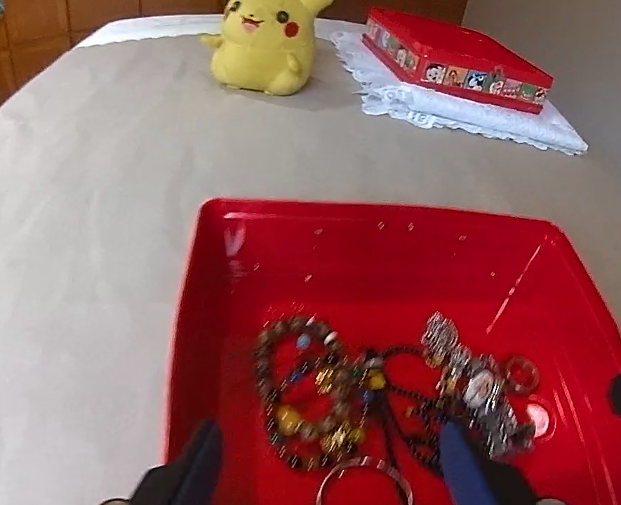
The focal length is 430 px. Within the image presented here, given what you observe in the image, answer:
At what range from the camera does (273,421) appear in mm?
219

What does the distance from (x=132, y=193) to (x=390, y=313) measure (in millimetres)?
244

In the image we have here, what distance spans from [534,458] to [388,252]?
0.168 meters

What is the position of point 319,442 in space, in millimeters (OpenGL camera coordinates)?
(4, -101, -215)

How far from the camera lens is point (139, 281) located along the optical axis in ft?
0.946

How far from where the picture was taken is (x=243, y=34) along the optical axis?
17.94 inches

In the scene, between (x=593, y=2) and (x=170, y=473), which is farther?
(x=593, y=2)

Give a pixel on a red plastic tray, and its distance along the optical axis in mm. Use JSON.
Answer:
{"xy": [598, 327], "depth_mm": 229}

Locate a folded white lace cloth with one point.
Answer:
[472, 119]

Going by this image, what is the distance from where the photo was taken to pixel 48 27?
1.588 m

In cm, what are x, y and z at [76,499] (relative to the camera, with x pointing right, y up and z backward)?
(-12.8, -12.5, -17.7)

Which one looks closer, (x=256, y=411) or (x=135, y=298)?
(x=256, y=411)

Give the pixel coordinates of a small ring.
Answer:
[521, 373]

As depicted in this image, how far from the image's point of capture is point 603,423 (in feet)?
0.688

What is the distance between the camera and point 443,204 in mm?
394

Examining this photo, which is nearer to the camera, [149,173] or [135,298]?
[135,298]

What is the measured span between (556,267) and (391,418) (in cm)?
16.4

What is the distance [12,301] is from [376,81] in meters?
0.496

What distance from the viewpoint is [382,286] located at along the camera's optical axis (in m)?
0.306

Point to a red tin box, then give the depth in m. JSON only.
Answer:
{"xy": [454, 59], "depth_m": 0.520}

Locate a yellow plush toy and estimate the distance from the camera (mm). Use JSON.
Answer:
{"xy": [261, 35], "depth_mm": 453}

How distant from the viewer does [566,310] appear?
263 millimetres

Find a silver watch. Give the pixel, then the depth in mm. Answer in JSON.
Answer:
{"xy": [479, 389], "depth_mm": 231}
